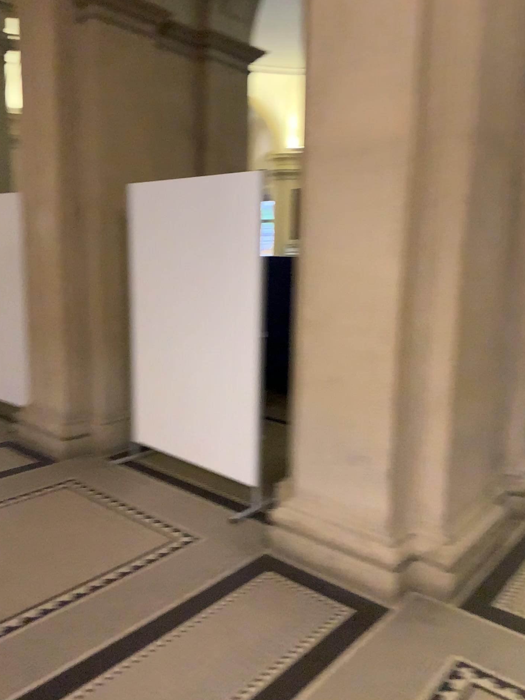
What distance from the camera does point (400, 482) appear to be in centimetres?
273

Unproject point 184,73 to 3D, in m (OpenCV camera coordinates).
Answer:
(-0.61, -2.16, 4.61)

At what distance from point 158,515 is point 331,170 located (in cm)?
209

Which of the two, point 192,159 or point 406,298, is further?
point 192,159

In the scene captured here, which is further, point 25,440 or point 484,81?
point 25,440

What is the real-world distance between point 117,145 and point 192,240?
44.7 inches

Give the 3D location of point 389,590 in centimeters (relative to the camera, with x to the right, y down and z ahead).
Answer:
(56, 106, 261)

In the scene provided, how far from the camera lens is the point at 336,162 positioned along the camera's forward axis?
8.57ft

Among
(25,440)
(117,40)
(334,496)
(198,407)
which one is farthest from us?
(25,440)

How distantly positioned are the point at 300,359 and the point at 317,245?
1.85ft

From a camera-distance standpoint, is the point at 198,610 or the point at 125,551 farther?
the point at 125,551

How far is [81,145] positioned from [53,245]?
0.73 m

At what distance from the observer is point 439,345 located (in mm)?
2573

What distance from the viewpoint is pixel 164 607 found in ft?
8.22

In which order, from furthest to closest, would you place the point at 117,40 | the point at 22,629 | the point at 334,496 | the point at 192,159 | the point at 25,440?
the point at 192,159, the point at 25,440, the point at 117,40, the point at 334,496, the point at 22,629

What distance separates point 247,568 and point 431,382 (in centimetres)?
124

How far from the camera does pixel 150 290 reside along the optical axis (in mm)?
3934

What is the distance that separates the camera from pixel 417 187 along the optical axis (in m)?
2.49

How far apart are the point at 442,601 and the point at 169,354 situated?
7.15 ft

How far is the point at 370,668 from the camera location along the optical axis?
2151 mm

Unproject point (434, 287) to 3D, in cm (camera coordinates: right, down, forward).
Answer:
(74, -27, 256)

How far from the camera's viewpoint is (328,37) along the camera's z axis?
257 centimetres

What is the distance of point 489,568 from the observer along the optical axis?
2.80m
